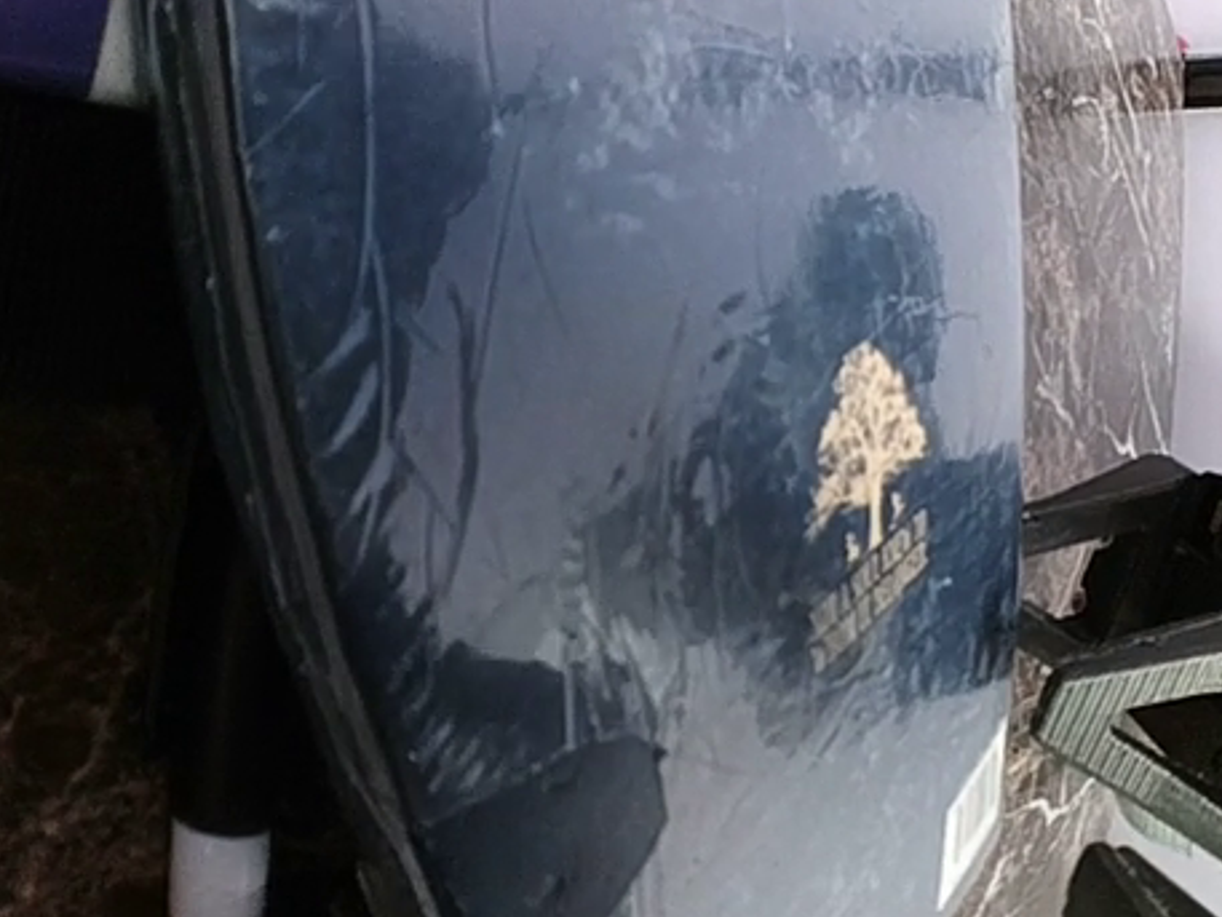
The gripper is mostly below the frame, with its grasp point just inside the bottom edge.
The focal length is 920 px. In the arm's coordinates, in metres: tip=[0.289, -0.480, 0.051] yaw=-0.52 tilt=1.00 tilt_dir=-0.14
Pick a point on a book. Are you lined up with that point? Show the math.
Book: pixel (669, 372)
Spot straight below the gripper: (731, 909)
Gap right in the picture ≈ -0.011 m
Gap up in the picture ≈ 0.060 m
Picture right, in the arm's axes = (cos(yaw), sin(yaw)) = (cos(-0.52), sin(-0.52)) = (0.868, -0.497)
Picture up, in the arm's axes = (-sin(yaw), cos(yaw)) = (0.497, 0.868)
Move = gap right * picture right + gap up * picture up = -0.011 * (0.868, -0.497) + 0.060 * (0.497, 0.868) = (0.020, 0.058) m
Goal = tip + move = (0.289, -0.480) + (0.020, 0.058) = (0.309, -0.422) m
Length of the move = sqrt(0.020^2 + 0.058^2) = 0.061 m
Lined up (within 0.02 m)? 0.061 >= 0.02, so no
